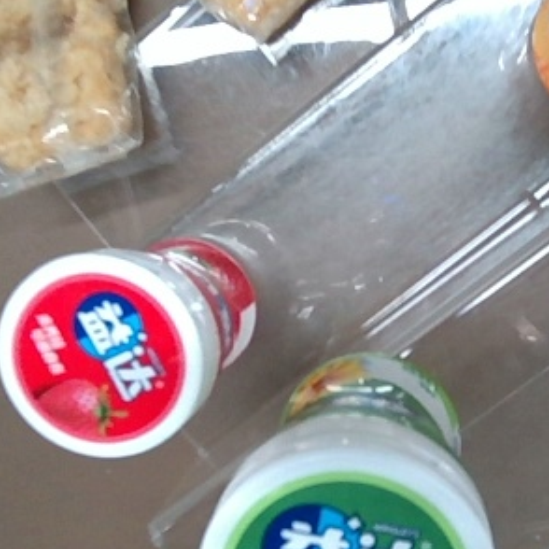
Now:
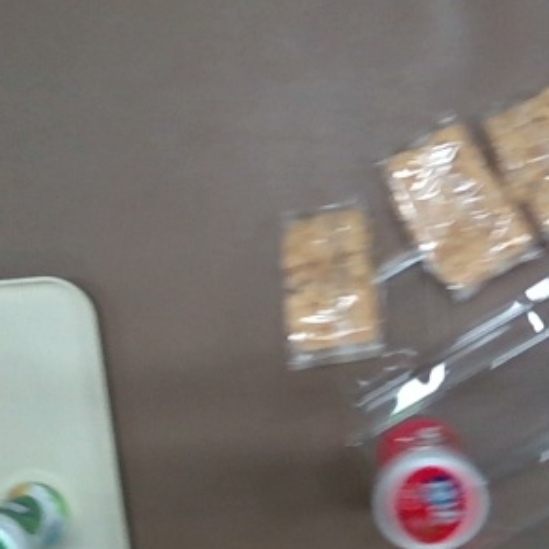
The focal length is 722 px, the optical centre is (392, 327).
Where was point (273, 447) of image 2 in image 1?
hidden
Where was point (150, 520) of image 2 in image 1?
out of view
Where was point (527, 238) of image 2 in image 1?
out of view
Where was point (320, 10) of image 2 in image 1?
out of view
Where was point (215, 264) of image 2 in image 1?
out of view
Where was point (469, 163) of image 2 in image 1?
out of view
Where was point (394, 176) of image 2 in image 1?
out of view
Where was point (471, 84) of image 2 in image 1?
out of view
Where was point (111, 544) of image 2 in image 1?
out of view
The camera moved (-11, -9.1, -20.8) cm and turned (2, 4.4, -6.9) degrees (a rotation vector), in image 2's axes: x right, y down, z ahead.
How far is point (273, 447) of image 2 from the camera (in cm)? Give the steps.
Same point in image 1: hidden, so can't triangulate
Estimated depth ≈ 55.7 cm
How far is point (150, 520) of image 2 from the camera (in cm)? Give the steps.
Same point in image 1: out of view, so can't triangulate
Estimated depth ≈ 56.3 cm
